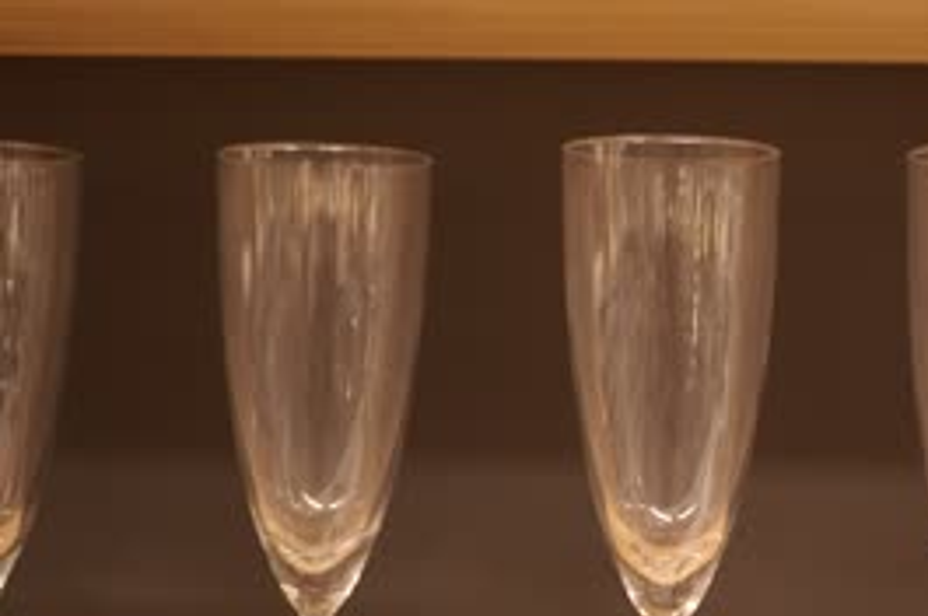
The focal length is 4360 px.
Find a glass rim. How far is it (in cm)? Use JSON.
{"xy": [677, 145], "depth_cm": 121.1}
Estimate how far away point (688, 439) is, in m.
1.196
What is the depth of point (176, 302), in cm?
139.1
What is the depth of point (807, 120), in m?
1.372
